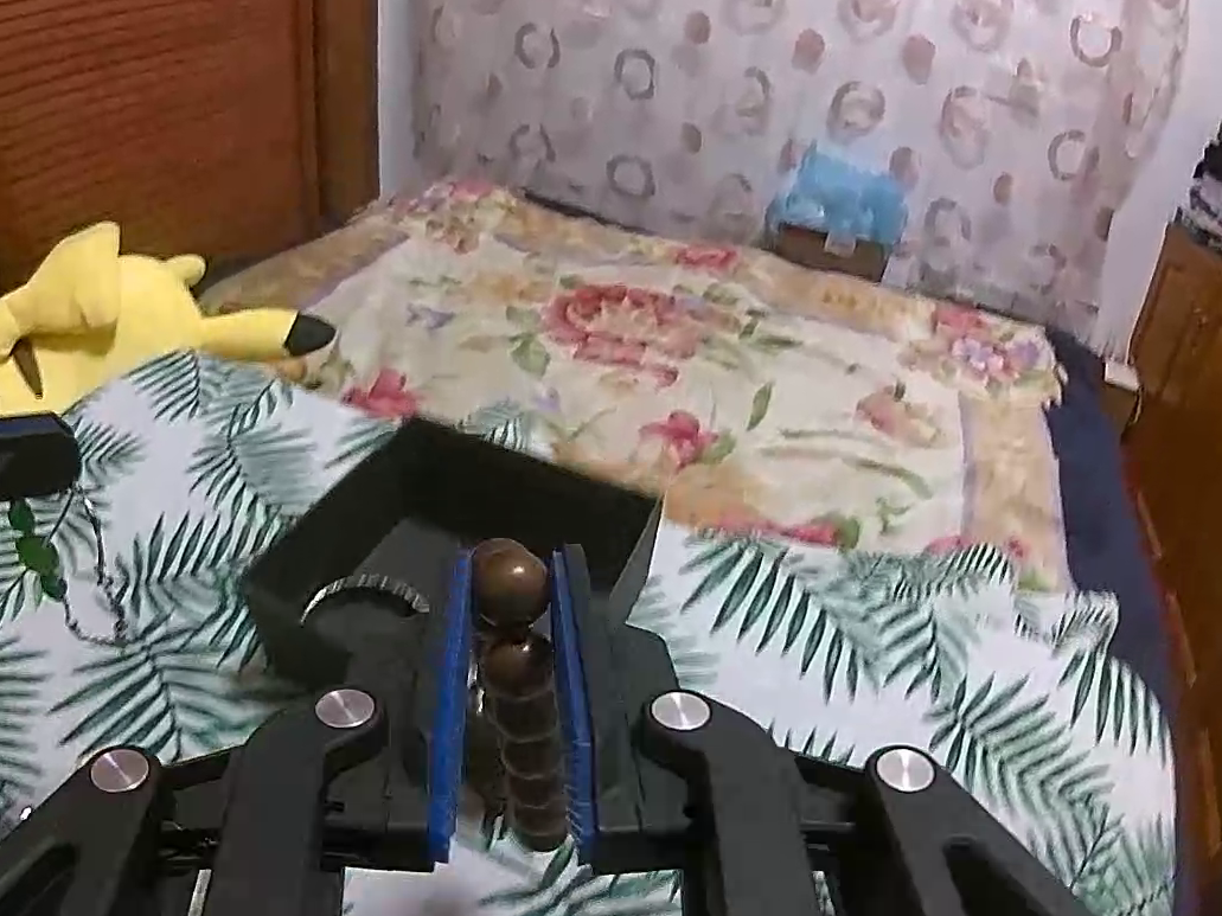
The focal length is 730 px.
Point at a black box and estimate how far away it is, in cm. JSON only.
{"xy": [439, 491], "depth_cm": 35.7}
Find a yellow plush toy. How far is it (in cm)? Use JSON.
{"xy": [96, 309], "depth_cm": 68.1}
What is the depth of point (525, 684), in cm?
11.6
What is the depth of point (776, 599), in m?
0.33
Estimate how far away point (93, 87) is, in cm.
88.6
